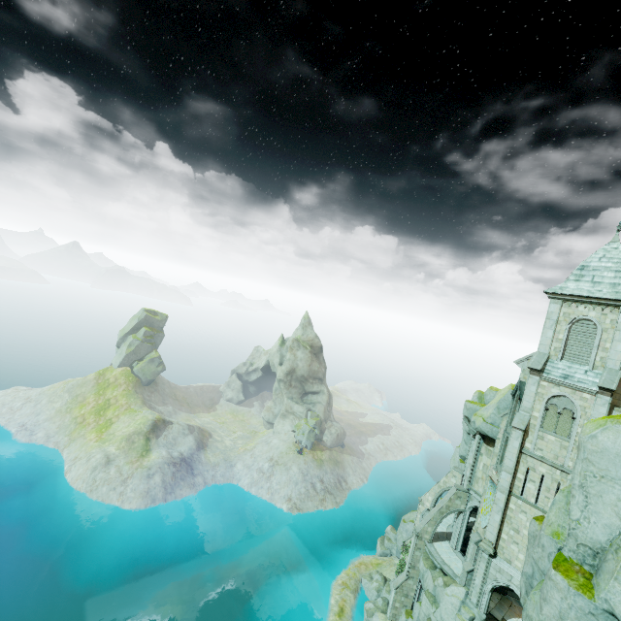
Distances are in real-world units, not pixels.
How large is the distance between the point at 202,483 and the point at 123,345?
38089 mm

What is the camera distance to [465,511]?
32.9m

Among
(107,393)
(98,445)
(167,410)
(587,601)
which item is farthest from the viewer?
(167,410)

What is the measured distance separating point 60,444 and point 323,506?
50.8 meters

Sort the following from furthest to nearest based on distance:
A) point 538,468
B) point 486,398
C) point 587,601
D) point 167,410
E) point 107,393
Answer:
1. point 167,410
2. point 107,393
3. point 486,398
4. point 538,468
5. point 587,601

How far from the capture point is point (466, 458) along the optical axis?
36.8m

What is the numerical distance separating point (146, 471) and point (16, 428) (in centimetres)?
3115

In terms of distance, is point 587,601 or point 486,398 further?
point 486,398

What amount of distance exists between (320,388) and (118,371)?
155 ft

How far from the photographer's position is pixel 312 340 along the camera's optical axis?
78750 millimetres

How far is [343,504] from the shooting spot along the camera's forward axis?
60.7 metres

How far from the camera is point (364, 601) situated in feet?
138

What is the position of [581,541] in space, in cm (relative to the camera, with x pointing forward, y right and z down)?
(802, 701, 598)

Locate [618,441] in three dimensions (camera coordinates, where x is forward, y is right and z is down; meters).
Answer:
(7.86, 7.79, 3.33)

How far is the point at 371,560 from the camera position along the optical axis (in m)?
47.8

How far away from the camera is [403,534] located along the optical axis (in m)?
48.2

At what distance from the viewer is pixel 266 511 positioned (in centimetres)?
5528

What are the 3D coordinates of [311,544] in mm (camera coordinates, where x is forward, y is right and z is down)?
(52125, 244, 39338)

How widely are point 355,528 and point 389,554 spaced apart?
10952 mm

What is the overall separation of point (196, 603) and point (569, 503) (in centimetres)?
5203

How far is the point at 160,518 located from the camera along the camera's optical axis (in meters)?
48.8

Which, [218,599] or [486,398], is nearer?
[486,398]

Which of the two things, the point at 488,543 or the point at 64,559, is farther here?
the point at 64,559
